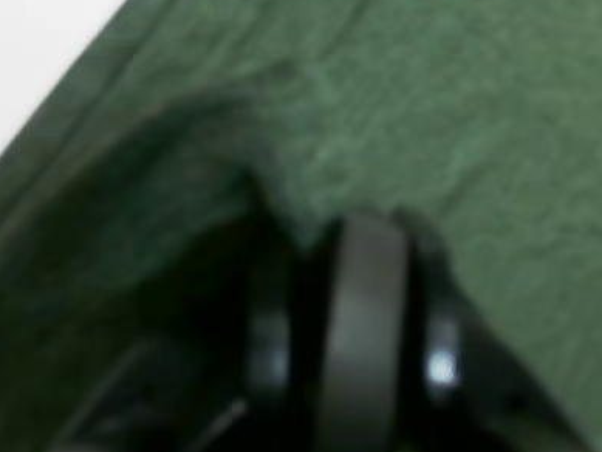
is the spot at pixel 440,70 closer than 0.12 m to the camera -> no
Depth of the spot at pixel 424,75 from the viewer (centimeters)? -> 27.2 cm or so.
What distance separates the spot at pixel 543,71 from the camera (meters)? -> The depth is 0.318 m.
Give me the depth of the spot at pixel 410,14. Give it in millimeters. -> Depth: 270 mm.
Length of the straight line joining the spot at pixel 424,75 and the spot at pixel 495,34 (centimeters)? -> It's about 4.4 cm.
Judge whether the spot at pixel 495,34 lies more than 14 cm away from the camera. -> yes
